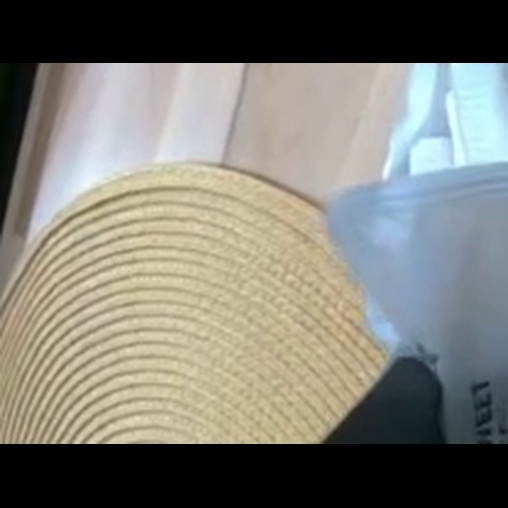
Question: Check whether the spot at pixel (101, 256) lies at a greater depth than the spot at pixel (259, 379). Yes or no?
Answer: yes

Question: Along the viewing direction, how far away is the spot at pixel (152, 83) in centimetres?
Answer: 31.2 centimetres

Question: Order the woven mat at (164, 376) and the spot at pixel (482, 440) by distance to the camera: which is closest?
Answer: the spot at pixel (482, 440)

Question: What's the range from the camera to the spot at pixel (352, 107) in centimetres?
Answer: 23.6 centimetres

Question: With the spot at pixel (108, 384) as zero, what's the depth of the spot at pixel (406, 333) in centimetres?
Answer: -23.9 centimetres

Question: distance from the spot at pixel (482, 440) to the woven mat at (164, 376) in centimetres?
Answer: 22.3 centimetres

